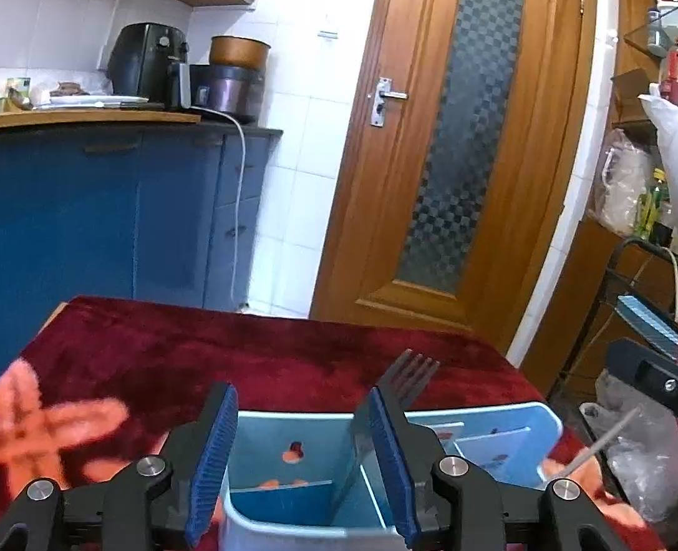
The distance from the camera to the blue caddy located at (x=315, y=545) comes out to 0.1 metres.
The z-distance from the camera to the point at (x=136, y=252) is 0.8 metres.
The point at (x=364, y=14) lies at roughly 1.2 metres from the camera.
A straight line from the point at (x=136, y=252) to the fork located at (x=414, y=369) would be 0.8 metres long.
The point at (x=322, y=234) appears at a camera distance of 1.5 metres.
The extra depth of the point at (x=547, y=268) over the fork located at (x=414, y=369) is 1.2 metres.
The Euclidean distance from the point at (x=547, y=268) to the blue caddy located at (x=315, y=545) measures 1.5 metres.
